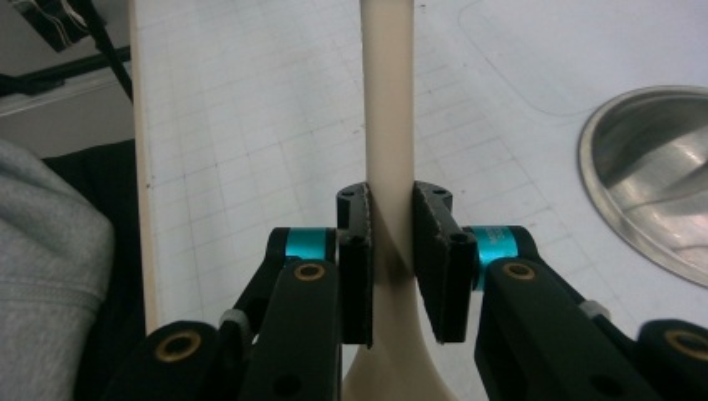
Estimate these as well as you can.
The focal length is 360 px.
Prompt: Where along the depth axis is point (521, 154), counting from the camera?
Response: 9.4 inches

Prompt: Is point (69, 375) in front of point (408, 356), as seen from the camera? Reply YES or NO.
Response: NO

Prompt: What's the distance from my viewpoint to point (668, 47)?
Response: 10.7 inches

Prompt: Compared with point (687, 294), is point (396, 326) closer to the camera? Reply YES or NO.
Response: YES

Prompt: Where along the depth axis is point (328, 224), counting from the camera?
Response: 8.9 inches

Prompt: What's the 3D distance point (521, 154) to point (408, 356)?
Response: 7.3 inches

